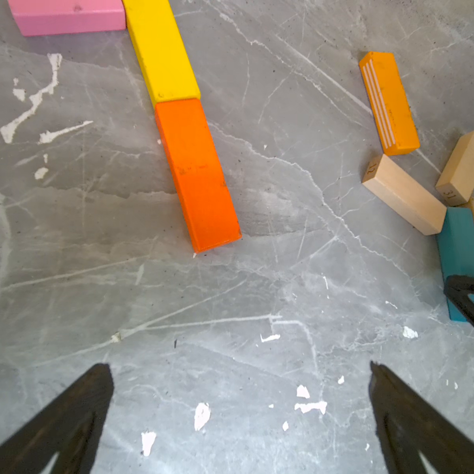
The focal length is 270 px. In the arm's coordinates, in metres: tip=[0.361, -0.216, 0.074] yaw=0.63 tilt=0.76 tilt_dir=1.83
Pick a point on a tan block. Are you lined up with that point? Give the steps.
Tan block: pixel (463, 168)
Going straight down, the gripper lands at: (199, 347)
Error right in the picture: about 0.238 m
Error up in the picture: about 0.132 m
Picture right, in the arm's axes = (cos(yaw), sin(yaw)) = (cos(0.63), sin(0.63)) = (0.808, 0.589)
Picture up, in the arm's axes = (-sin(yaw), cos(yaw)) = (-0.589, 0.808)
Move = error right * picture right + error up * picture up = 0.238 * (0.808, 0.589) + 0.132 * (-0.589, 0.808) = (0.115, 0.247) m
New position = tip + move = (0.361, -0.216) + (0.115, 0.247) = (0.476, 0.031) m
Length of the move = sqrt(0.115^2 + 0.247^2) = 0.272 m
Lined up (within 0.02 m)? 0.272 >= 0.02, so no
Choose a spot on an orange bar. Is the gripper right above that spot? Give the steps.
Orange bar: pixel (181, 121)
Going straight down, the gripper lands at: (199, 347)
Error right in the picture: about -0.016 m
Error up in the picture: about 0.127 m
Picture right, in the arm's axes = (cos(yaw), sin(yaw)) = (cos(0.63), sin(0.63)) = (0.808, 0.589)
Picture up, in the arm's axes = (-sin(yaw), cos(yaw)) = (-0.589, 0.808)
Move = error right * picture right + error up * picture up = -0.016 * (0.808, 0.589) + 0.127 * (-0.589, 0.808) = (-0.088, 0.093) m
New position = tip + move = (0.361, -0.216) + (-0.088, 0.093) = (0.273, -0.123) m
Length of the move = sqrt((-0.088)^2 + 0.093^2) = 0.128 m
Lined up (within 0.02 m)? 0.128 >= 0.02, so no
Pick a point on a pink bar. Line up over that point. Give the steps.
Pink bar: pixel (42, 17)
Going straight down, the gripper lands at: (199, 347)
Error right in the picture: about -0.097 m
Error up in the picture: about 0.174 m
Picture right, in the arm's axes = (cos(yaw), sin(yaw)) = (cos(0.63), sin(0.63)) = (0.808, 0.589)
Picture up, in the arm's axes = (-sin(yaw), cos(yaw)) = (-0.589, 0.808)
Move = error right * picture right + error up * picture up = -0.097 * (0.808, 0.589) + 0.174 * (-0.589, 0.808) = (-0.181, 0.083) m
New position = tip + move = (0.361, -0.216) + (-0.181, 0.083) = (0.180, -0.133) m
Length of the move = sqrt((-0.181)^2 + 0.083^2) = 0.199 m
Lined up to begin with (within 0.02 m)? 0.199 >= 0.02, so no
